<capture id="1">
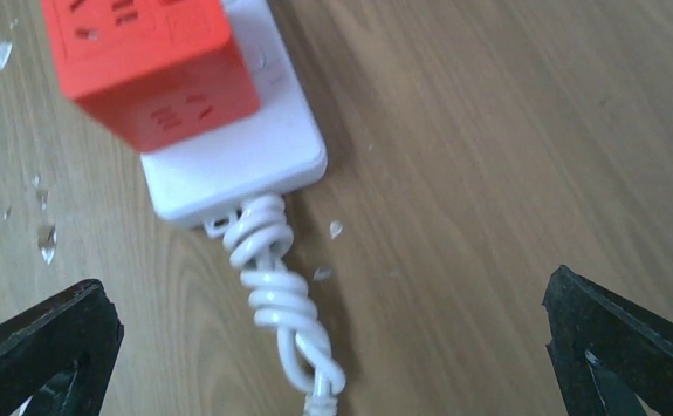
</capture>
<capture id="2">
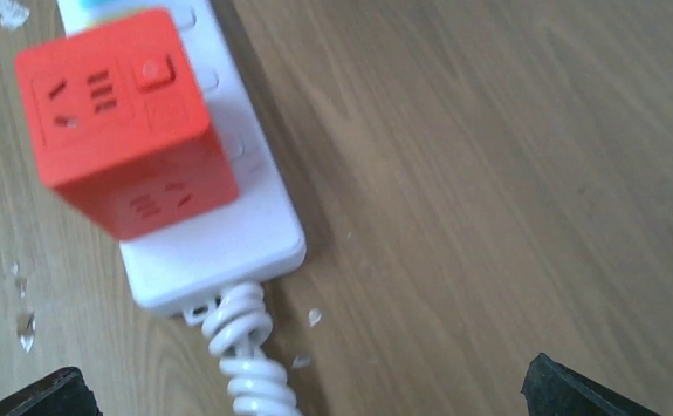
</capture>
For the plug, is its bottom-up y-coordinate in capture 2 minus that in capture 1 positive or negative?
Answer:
Negative.
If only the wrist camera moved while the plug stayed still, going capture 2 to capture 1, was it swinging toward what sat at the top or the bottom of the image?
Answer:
The bottom.
